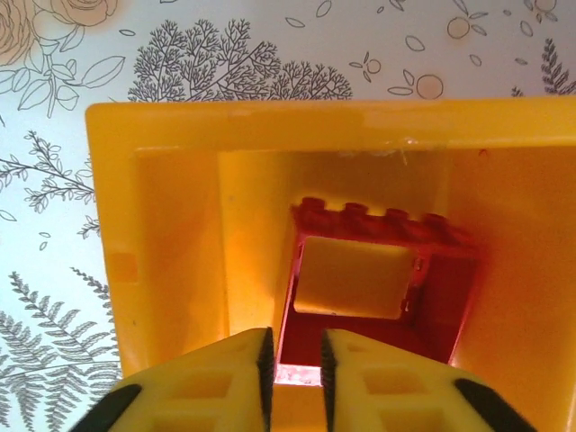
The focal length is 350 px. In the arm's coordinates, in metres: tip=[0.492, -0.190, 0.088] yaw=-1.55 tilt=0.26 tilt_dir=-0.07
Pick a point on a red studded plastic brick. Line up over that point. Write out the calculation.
Red studded plastic brick: at (427, 328)
Spot straight below the gripper: (293, 275)
Error right in the picture ≈ 0.056 m
Error up in the picture ≈ -0.022 m
Picture right, in the arm's axes = (cos(yaw), sin(yaw)) = (cos(-1.55), sin(-1.55)) = (0.021, -1.000)
Picture up, in the arm's axes = (-sin(yaw), cos(yaw)) = (1.000, 0.021)
Move = error right × picture right + error up × picture up = 0.056 × (0.021, -1.000) + (-0.022) × (1.000, 0.021) = (-0.021, -0.056) m
Target = tip + move = (0.492, -0.190) + (-0.021, -0.056) = (0.471, -0.246) m
Distance to move = √((-0.021)² + (-0.056)²) = 0.060 m
Lined up before the move (within 0.02 m)? 0.060 ≥ 0.02, so no
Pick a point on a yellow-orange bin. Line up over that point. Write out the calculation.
Yellow-orange bin: at (199, 182)
Spot straight below the gripper: (293, 275)
Error right in the picture ≈ -0.031 m
Error up in the picture ≈ 0.042 m
Picture right, in the arm's axes = (cos(yaw), sin(yaw)) = (cos(-1.55), sin(-1.55)) = (0.021, -1.000)
Picture up, in the arm's axes = (-sin(yaw), cos(yaw)) = (1.000, 0.021)
Move = error right × picture right + error up × picture up = -0.031 × (0.021, -1.000) + 0.042 × (1.000, 0.021) = (0.041, 0.032) m
Target = tip + move = (0.492, -0.190) + (0.041, 0.032) = (0.533, -0.158) m
Distance to move = √(0.041² + 0.032²) = 0.052 m
Lined up before the move (within 0.02 m)? 0.052 ≥ 0.02, so no
